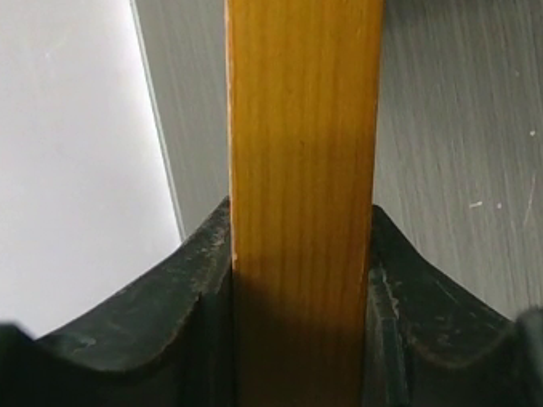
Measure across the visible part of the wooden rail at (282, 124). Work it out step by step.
Physical size ≈ 2.1 cm
Opposite edges: (228, 124), (375, 124)
Size in the image = 375 − 228 = 147 px
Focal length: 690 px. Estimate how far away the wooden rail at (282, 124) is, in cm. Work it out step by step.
Depth = focal length × physical size / size in the image = 690 × 2.1 / 147 = 9.9 cm
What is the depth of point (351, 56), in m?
0.10
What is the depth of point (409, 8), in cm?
45.4
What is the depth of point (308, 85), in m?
0.10
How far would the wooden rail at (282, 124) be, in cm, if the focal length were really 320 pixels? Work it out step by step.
Depth = focal length × physical size / size in the image = 320 × 2.1 / 147 = 4.6 cm
